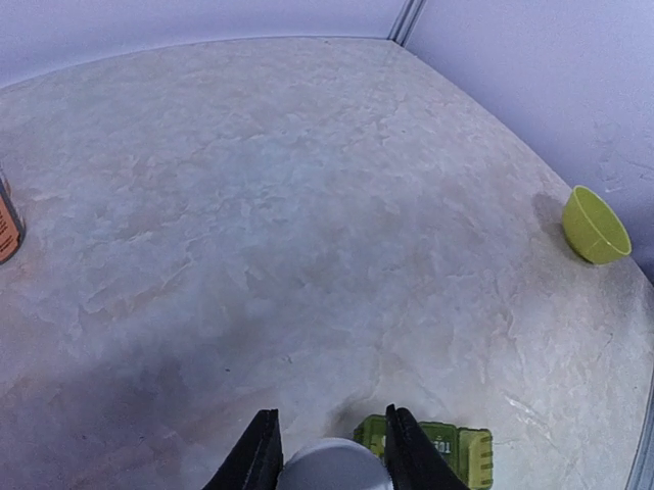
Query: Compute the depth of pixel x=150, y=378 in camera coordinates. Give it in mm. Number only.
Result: 171
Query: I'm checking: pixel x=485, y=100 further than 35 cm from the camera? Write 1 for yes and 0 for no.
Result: 1
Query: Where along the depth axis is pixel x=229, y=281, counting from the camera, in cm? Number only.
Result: 22.3
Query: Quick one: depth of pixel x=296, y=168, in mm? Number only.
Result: 308
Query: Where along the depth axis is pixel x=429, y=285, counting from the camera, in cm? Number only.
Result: 27.3
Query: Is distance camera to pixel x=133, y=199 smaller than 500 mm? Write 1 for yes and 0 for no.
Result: 1
